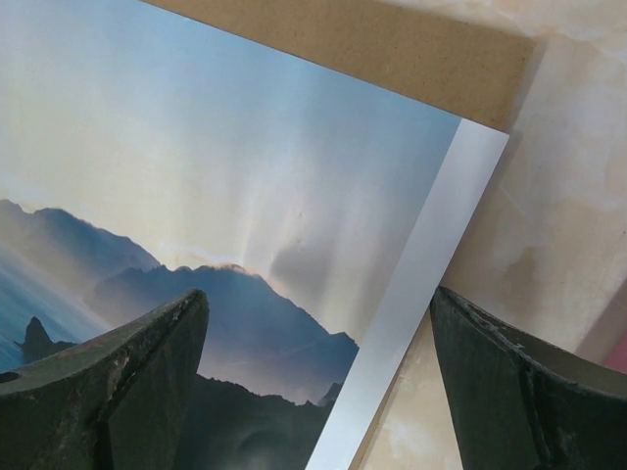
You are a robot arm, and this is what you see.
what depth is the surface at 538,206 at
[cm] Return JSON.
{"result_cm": 13.2}
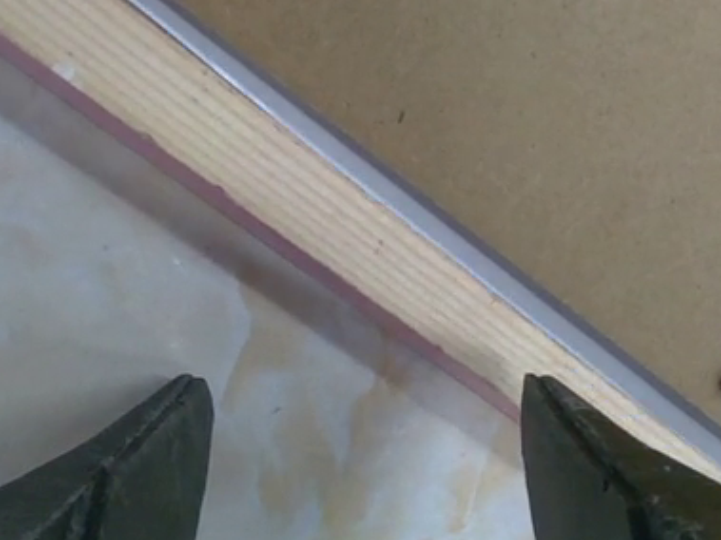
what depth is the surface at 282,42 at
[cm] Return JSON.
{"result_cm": 14.4}
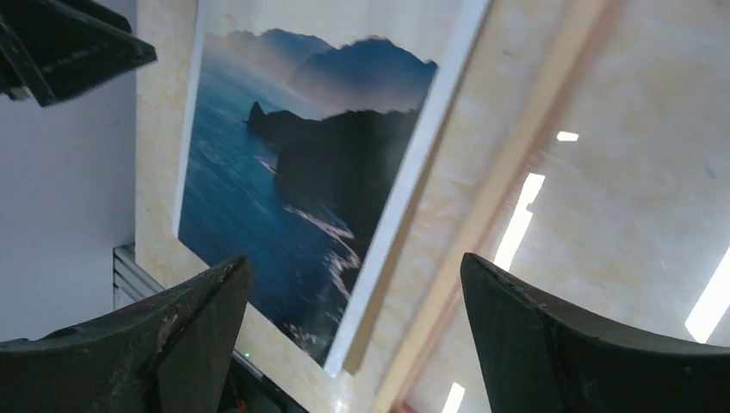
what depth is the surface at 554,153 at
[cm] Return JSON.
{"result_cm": 23.4}
